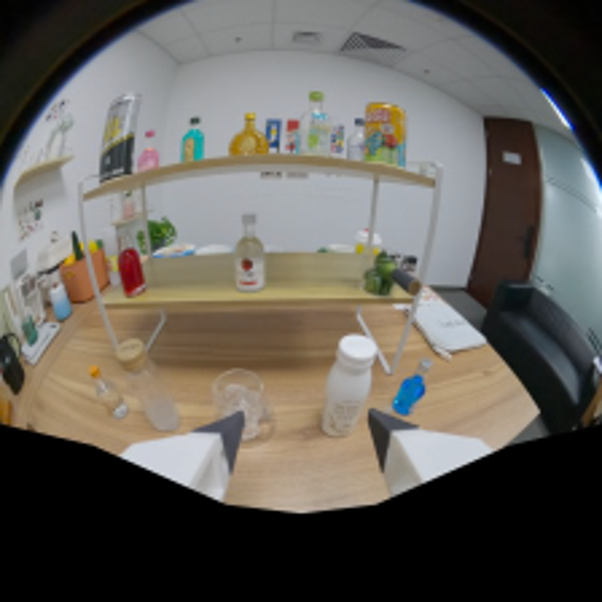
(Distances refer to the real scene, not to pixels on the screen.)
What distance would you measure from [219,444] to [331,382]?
0.553ft

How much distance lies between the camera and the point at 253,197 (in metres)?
1.868

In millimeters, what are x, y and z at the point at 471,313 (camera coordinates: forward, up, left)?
(2157, -119, -1941)

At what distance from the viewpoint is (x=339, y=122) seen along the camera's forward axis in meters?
1.596

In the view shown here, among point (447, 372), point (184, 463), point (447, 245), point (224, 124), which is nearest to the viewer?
point (184, 463)

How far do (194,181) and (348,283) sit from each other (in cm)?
199.5

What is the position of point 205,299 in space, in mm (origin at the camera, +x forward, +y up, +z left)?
(281, 4, 121)

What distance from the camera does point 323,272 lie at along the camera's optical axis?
1.230ft

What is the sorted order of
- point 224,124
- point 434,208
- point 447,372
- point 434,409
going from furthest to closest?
point 224,124 > point 447,372 > point 434,409 > point 434,208

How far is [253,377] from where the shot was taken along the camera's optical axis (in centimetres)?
28.5

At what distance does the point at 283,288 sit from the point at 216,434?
9.40 inches

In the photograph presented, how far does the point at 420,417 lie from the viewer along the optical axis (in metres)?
0.303

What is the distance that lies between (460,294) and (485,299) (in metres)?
0.371

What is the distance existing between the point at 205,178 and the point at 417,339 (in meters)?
2.026

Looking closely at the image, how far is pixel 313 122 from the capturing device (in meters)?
0.208

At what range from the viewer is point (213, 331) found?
484 mm

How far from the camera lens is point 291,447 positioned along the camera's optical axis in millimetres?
268

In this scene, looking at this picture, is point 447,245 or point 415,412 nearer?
point 415,412

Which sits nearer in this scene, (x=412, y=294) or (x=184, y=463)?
(x=184, y=463)

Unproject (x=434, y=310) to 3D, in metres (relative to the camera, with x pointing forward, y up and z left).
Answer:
(0.571, -0.021, -0.363)

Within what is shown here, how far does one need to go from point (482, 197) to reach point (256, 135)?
307.9cm

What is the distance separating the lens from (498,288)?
132.0 centimetres

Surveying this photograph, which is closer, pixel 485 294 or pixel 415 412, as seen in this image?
pixel 415 412
